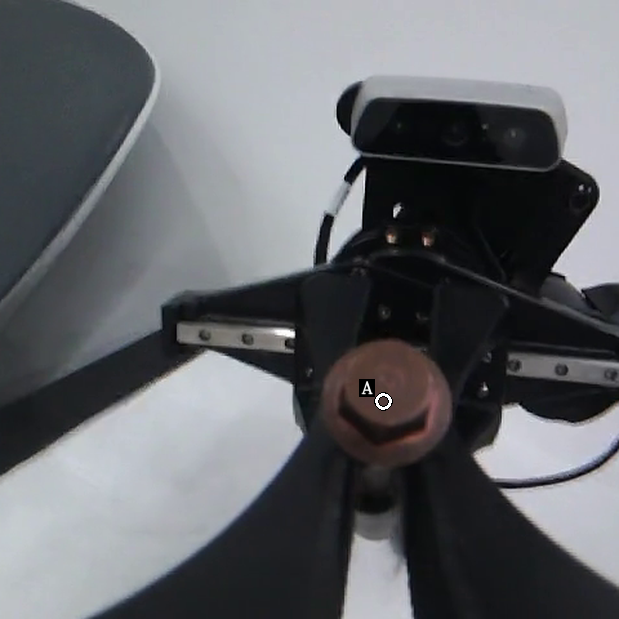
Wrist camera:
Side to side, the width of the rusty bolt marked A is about 19 mm.
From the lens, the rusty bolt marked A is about 88 mm away.
